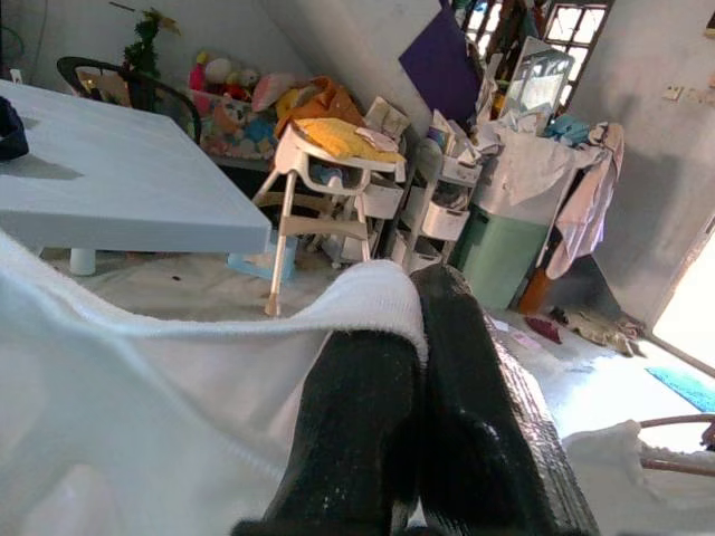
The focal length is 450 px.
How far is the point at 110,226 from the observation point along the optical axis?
54.0 cm

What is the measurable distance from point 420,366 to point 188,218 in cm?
58.7

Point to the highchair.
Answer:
(318, 168)

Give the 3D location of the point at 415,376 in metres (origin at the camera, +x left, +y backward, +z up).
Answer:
(-0.008, -0.061, -0.015)

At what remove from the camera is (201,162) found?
866 millimetres

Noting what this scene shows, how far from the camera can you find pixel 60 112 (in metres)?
0.903

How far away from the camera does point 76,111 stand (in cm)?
94.2

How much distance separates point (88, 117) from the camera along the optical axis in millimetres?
928

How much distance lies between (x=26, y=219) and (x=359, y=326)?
1.857 ft

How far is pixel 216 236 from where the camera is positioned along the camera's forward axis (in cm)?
61.8

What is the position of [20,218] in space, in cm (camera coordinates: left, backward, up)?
(36.9, -49.1, 5.2)

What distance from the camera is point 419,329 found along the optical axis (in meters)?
0.067

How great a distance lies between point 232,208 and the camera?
68.5 cm
